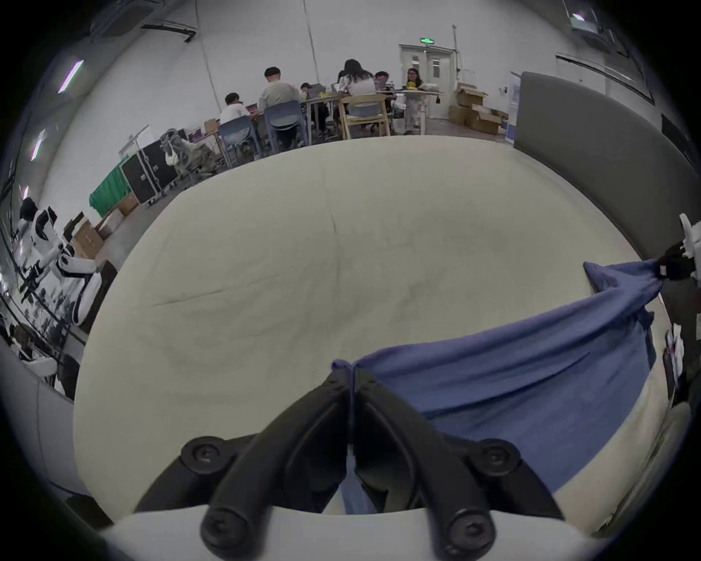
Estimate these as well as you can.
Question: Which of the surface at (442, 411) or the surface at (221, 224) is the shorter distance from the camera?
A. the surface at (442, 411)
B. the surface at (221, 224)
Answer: A.

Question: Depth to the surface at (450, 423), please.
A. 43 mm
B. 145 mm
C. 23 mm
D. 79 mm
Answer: B.

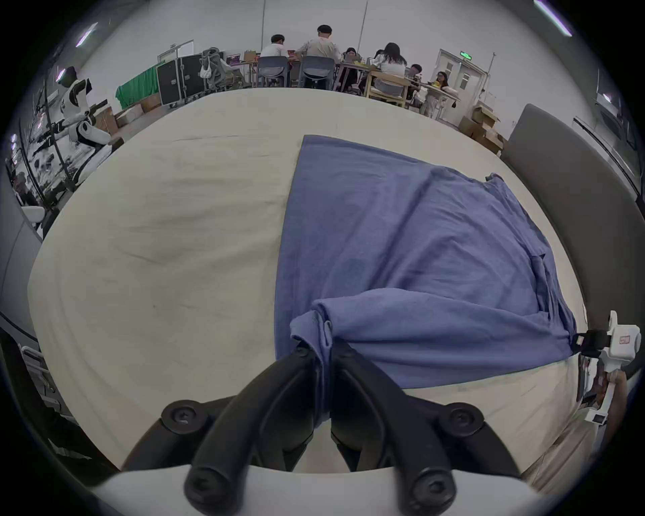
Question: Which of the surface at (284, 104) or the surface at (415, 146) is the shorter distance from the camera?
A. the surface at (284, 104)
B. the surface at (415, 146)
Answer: B.

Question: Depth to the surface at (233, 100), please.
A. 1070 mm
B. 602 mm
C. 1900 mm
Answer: B.

